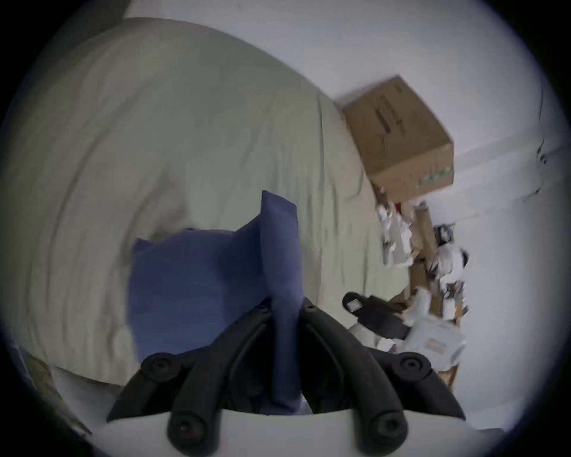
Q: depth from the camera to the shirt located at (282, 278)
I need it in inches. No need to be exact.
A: Roughly 4 in.
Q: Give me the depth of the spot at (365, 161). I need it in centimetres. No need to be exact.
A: Roughly 79 cm.
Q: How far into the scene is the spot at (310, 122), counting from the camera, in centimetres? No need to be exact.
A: Roughly 50 cm.
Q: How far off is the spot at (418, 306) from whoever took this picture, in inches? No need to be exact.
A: Roughly 7 in.
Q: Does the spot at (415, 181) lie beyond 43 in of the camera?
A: No.
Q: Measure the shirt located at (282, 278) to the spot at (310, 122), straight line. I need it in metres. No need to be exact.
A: Roughly 0.57 m.
